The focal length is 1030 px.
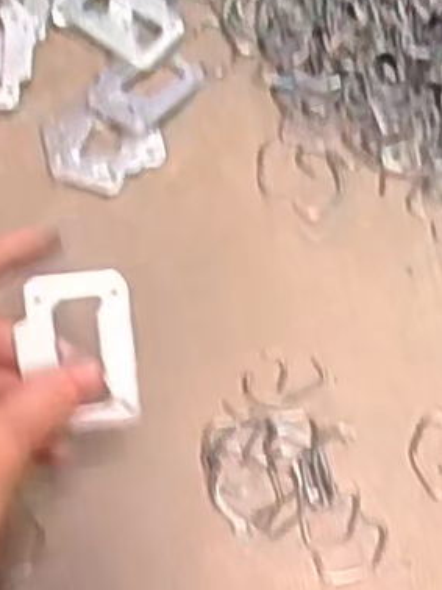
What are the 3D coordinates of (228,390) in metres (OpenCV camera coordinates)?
(0.003, 0.039, 0.419)

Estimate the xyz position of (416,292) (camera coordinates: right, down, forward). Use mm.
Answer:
(84, -1, 448)

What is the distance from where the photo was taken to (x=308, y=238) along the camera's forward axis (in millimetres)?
457

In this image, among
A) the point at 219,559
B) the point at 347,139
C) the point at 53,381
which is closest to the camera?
the point at 53,381

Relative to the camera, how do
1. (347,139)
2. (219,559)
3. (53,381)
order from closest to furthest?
(53,381) < (219,559) < (347,139)

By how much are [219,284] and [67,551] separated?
0.427 feet

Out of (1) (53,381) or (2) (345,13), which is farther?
(2) (345,13)

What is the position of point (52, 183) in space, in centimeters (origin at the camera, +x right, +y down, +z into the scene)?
(-7.4, -4.9, 45.8)

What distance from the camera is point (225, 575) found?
1.267ft

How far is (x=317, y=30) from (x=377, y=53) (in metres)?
0.03

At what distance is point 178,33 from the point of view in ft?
1.62

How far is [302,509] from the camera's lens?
0.40m

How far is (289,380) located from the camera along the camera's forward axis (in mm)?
424

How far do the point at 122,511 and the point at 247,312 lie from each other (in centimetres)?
10.0

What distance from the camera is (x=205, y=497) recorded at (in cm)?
39.8

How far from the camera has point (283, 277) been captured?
44.8cm

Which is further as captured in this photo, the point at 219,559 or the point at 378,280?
the point at 378,280

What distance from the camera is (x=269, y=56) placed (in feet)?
1.63

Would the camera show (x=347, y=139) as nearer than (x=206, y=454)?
No

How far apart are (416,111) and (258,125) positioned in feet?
0.24

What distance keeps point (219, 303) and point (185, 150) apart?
7.9 centimetres

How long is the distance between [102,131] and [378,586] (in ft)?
0.76

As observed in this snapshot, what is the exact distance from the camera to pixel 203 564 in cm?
38.7
